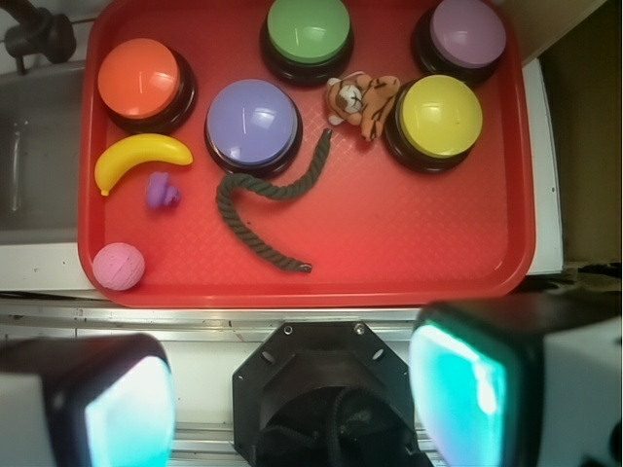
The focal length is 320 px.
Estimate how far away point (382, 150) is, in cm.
29.7
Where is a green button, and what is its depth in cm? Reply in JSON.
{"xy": [308, 30], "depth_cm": 26.7}
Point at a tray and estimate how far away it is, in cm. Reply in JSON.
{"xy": [438, 263], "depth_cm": 29.4}
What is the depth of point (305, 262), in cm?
29.0
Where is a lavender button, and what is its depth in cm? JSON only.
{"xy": [253, 121], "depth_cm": 25.9}
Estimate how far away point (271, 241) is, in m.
0.29
